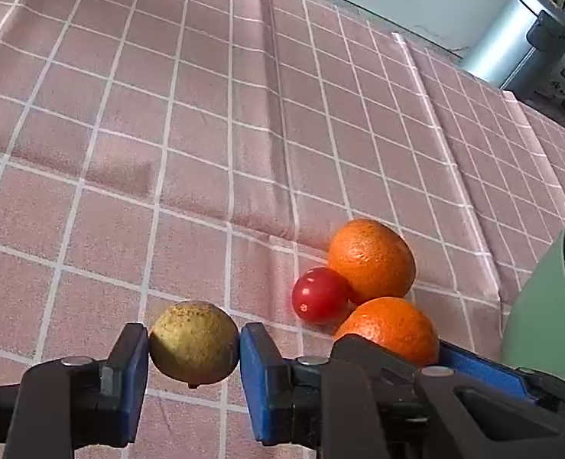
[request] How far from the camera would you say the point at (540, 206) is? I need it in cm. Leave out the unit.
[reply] 49.8
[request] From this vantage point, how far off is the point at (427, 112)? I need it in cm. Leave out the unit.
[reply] 49.3
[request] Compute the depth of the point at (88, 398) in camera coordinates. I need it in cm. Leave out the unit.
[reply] 9.9
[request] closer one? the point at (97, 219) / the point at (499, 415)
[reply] point at (499, 415)
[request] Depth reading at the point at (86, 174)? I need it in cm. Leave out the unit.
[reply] 26.4
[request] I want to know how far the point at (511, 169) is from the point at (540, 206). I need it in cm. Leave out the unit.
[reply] 4.5
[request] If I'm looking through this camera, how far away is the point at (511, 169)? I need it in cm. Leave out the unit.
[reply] 51.3
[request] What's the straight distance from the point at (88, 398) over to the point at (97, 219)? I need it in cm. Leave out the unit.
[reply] 16.5
